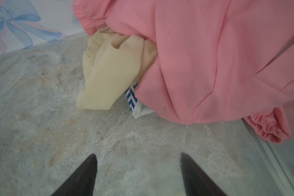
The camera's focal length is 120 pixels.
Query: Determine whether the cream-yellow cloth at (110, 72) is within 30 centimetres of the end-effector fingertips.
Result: yes
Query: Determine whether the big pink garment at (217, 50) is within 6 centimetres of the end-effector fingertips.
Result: no
